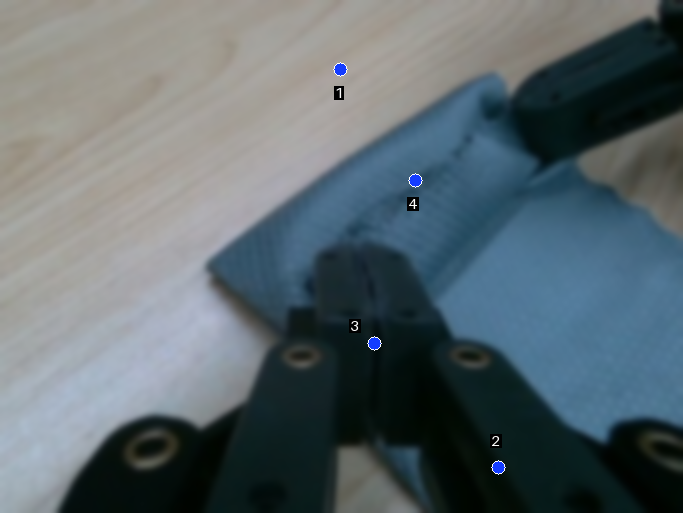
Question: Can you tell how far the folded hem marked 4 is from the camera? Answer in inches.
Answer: 4.7

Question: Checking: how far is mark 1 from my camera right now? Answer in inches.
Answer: 7.0

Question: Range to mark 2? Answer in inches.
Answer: 2.0

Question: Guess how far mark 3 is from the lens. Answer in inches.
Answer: 3.1

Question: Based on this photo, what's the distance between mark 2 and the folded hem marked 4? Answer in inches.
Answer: 3.1

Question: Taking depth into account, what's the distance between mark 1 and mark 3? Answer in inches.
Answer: 5.2

